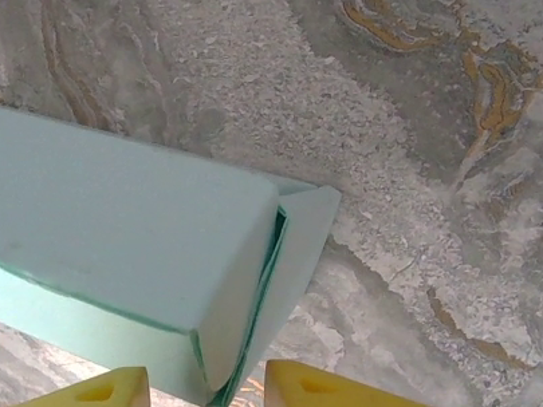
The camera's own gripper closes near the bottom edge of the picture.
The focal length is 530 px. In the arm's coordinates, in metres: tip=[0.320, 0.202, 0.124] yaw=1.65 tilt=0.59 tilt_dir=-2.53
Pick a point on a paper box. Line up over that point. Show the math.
Paper box: at (133, 253)
Going straight down, the gripper lands at: (213, 382)
Error right in the image ≈ -0.014 m
Error up in the image ≈ 0.024 m
Image right, in the arm's axes = (cos(yaw), sin(yaw)) = (cos(1.65), sin(1.65)) = (-0.079, 0.997)
Image up, in the arm's axes = (-sin(yaw), cos(yaw)) = (-0.997, -0.079)
Move = error right × image right + error up × image up = -0.014 × (-0.079, 0.997) + 0.024 × (-0.997, -0.079) = (-0.023, -0.016) m
Target = tip + move = (0.320, 0.202) + (-0.023, -0.016) = (0.297, 0.186) m
Length of the move = √((-0.023)² + (-0.016)²) = 0.028 m
Lined up before moving (within 0.02 m)? 0.028 ≥ 0.02, so no
